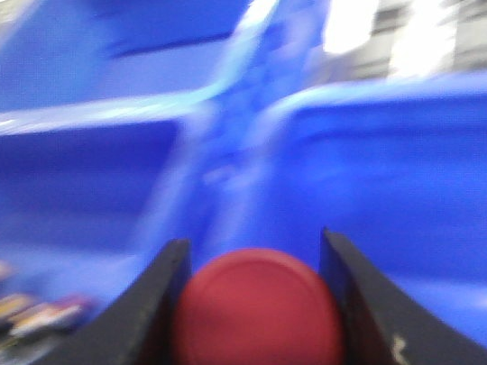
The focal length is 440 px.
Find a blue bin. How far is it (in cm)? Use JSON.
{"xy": [418, 168], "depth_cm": 31.7}
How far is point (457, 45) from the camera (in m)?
0.569
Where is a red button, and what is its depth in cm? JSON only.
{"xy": [256, 314], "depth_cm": 9.3}
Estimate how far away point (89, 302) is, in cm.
46.8
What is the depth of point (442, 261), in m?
0.361
